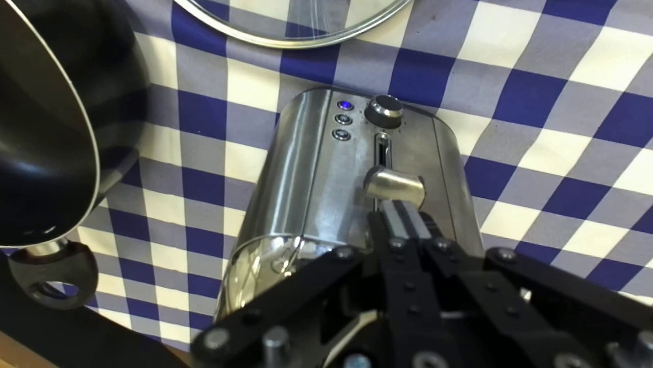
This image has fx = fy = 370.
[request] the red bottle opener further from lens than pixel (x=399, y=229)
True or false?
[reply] I'd need a view that shows the red bottle opener, and this one doesn't.
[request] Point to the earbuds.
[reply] This photo doesn't show any earbuds.
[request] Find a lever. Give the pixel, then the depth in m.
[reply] (x=395, y=188), 0.199 m
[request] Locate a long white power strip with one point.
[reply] The camera can't see the long white power strip from here.
